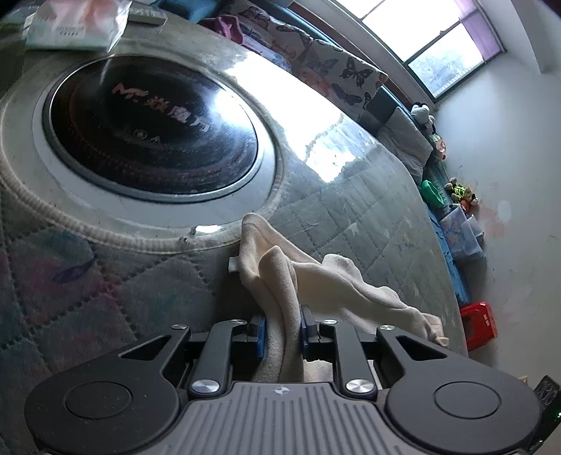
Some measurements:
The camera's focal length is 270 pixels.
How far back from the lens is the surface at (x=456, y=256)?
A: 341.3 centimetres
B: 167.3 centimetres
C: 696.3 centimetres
B
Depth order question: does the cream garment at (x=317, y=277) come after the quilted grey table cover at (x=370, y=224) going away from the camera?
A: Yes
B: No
B
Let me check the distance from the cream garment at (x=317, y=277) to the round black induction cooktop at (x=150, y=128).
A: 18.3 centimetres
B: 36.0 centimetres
A
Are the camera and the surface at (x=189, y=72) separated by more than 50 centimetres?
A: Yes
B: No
B
